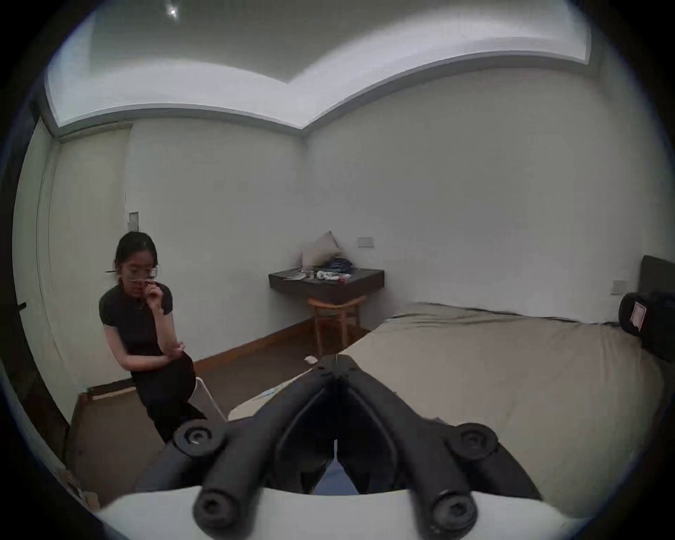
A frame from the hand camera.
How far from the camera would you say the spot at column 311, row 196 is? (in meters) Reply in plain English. Depth: 2.18 m.
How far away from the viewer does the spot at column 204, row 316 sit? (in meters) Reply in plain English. The camera is 1.51 m from the spot at column 204, row 316.
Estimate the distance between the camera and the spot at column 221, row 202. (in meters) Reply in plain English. 1.56 m, roughly.
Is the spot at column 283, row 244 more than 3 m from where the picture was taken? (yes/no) No
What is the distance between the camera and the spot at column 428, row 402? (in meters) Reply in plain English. The camera is 0.54 m from the spot at column 428, row 402.
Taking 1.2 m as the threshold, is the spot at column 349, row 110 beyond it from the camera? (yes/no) Yes
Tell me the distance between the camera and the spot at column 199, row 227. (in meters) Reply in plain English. It's 1.44 m away.
